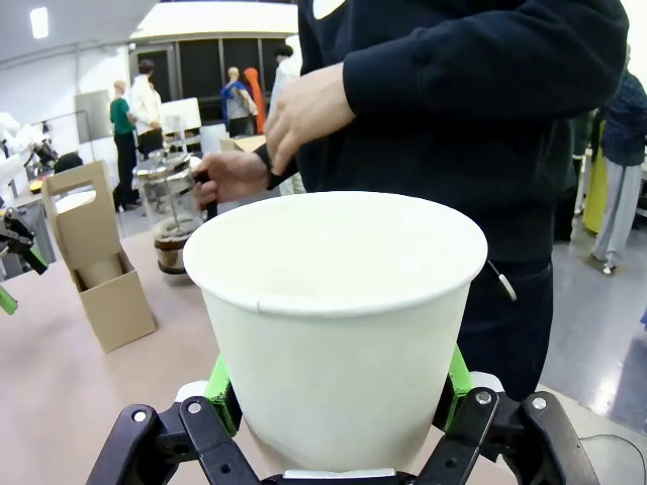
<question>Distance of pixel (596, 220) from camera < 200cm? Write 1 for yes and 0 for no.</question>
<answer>0</answer>
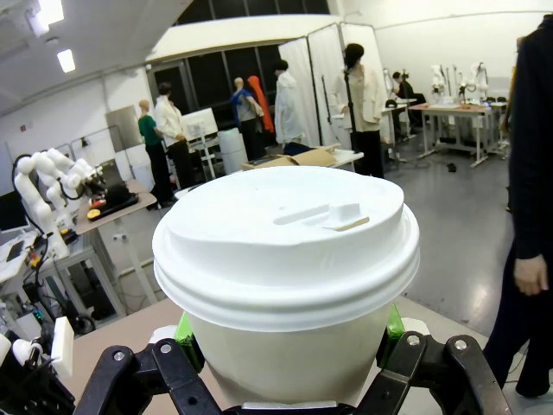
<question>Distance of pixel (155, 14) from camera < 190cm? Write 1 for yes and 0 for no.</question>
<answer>0</answer>
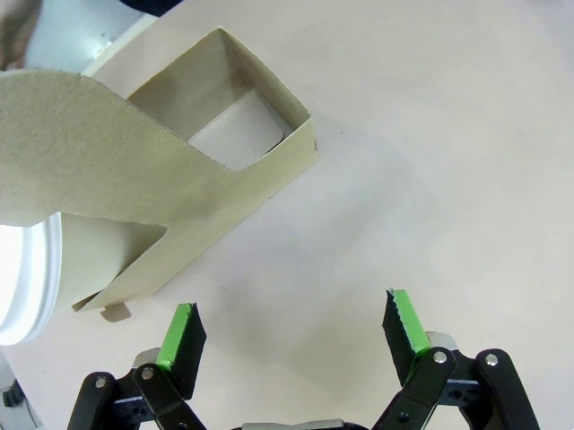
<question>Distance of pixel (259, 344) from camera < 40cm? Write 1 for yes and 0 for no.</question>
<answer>1</answer>
